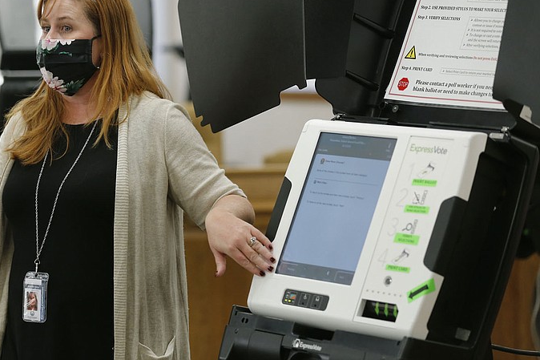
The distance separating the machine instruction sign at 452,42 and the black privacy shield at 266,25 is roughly 1.2 feet.
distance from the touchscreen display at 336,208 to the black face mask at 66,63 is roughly 2.8 feet
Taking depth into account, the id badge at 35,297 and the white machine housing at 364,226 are 2.9 feet apart.
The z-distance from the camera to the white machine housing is 8.0 feet.
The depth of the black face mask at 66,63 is 10.1 feet.
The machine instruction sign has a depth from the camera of 8.6 feet.
